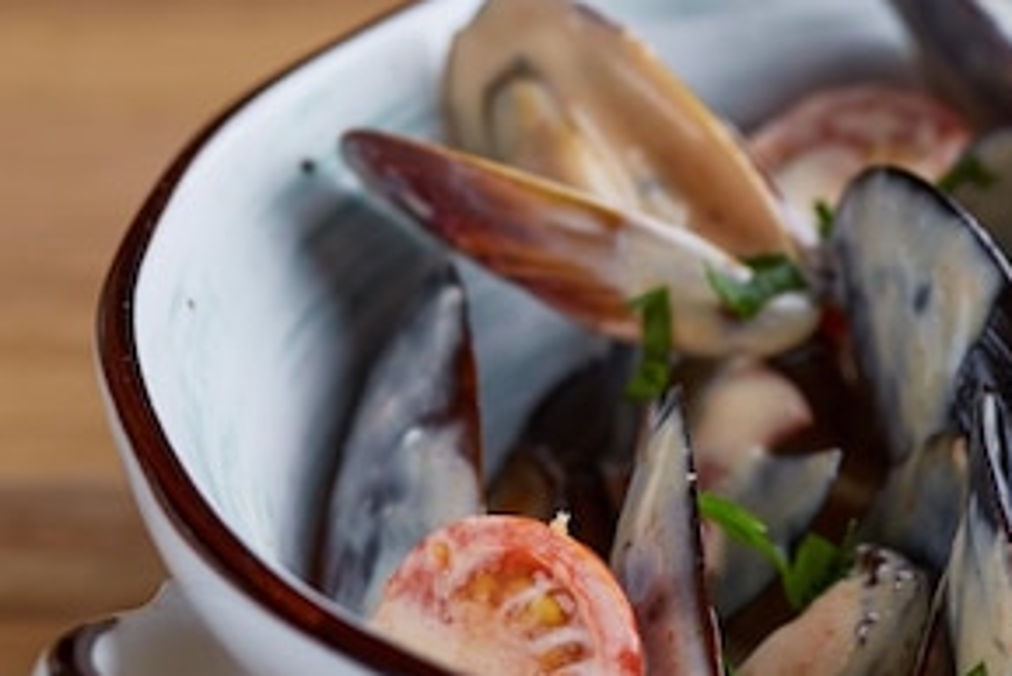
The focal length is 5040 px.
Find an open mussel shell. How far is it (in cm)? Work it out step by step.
Location: (576, 246)
Endpoints: (341, 148), (803, 341)
Apparent size = √((803 - 341)² + (341 - 148)²) = 501 px
Physical size ≈ 5.4 cm
Depth = focal length · physical size / apparent size = 5040 · 5.4 / 501 = 54.3 cm
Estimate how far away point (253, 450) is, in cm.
52.3
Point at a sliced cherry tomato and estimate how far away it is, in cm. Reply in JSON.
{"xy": [520, 614], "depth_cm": 48.1}
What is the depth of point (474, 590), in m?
0.485
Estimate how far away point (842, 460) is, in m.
0.534
